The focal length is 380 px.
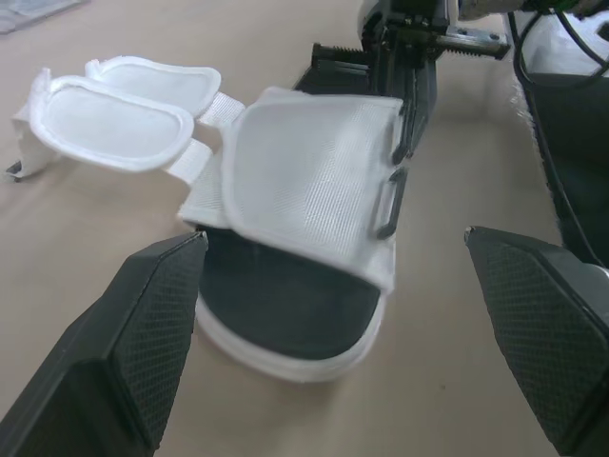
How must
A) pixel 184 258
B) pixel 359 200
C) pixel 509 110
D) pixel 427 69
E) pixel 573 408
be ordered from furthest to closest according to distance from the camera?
pixel 509 110 > pixel 427 69 > pixel 359 200 > pixel 184 258 > pixel 573 408

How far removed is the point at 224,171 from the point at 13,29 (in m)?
0.353

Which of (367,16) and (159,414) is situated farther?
(367,16)

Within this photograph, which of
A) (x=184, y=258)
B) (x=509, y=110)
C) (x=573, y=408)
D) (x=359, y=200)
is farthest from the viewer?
(x=509, y=110)

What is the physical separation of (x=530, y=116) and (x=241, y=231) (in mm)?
288

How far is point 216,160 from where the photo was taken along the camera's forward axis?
184mm

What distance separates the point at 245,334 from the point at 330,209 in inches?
2.47

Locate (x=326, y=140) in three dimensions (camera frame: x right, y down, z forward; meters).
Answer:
(0.010, -0.044, 0.184)

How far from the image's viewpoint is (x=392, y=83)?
227 mm

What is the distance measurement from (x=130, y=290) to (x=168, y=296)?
0.44 inches

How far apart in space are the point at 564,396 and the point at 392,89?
0.198 metres

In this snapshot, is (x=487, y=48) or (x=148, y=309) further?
(x=487, y=48)

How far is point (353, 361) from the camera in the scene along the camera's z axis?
0.493ft

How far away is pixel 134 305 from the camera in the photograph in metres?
0.062

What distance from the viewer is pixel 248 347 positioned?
0.483 feet

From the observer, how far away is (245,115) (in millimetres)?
196

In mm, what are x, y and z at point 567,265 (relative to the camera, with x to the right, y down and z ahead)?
(48, 7, 68)

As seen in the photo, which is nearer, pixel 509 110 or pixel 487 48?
pixel 487 48

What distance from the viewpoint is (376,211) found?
0.168 meters

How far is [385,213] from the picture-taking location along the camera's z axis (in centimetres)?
16.7

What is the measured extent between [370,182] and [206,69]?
0.141 metres

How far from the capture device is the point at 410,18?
0.738 ft

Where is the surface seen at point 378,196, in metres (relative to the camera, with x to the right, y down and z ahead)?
(0.033, -0.015, 0.172)
